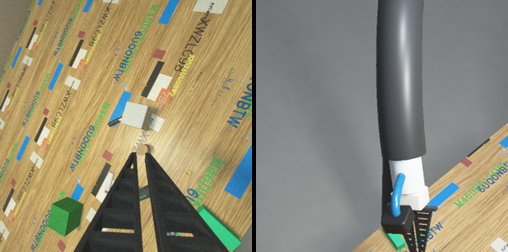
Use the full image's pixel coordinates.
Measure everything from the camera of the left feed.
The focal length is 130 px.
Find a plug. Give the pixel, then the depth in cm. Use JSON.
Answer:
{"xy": [108, 182], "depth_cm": 29.3}

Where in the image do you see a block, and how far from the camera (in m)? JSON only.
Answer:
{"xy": [136, 115], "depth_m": 0.246}

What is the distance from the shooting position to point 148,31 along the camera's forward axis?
30.8 cm

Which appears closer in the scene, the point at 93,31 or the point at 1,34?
the point at 93,31

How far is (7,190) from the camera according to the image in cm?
43.5

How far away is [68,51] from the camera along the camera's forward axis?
1.327 feet

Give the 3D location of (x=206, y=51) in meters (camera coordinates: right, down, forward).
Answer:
(0.153, -0.142, 0.255)

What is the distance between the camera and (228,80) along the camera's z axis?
0.770 ft

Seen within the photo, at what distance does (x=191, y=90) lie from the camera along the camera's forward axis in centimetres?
25.6

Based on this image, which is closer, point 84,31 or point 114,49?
point 114,49

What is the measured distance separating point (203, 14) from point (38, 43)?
1.670 ft

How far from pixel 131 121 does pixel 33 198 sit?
37.7cm

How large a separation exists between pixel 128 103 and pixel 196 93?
0.130 metres

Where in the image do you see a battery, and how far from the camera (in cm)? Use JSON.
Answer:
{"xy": [115, 121], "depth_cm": 30.1}

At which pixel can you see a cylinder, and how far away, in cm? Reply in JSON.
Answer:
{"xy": [143, 149], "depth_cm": 25.3}

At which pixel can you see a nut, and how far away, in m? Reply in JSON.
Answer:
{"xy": [186, 174], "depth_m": 0.237}

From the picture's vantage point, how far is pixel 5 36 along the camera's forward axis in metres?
0.505

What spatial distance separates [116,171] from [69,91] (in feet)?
0.846

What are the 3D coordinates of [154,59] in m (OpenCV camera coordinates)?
(0.062, -0.146, 0.294)

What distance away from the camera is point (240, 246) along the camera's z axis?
2.605 ft

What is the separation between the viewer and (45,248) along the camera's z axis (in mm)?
345

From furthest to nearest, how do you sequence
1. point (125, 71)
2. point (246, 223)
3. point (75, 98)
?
point (75, 98), point (125, 71), point (246, 223)
